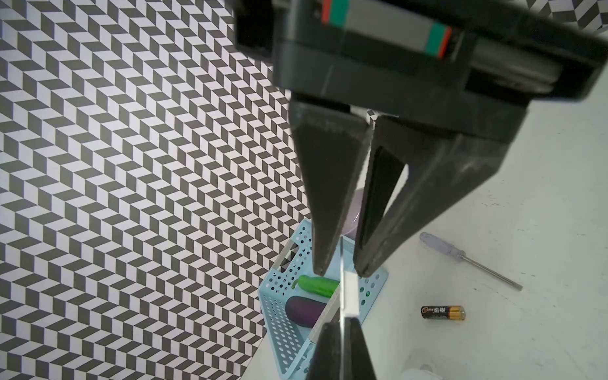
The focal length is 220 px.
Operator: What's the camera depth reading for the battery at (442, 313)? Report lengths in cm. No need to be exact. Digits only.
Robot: 24
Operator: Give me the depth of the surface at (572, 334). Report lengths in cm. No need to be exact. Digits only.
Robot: 16
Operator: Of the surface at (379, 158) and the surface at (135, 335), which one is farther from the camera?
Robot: surface at (135, 335)
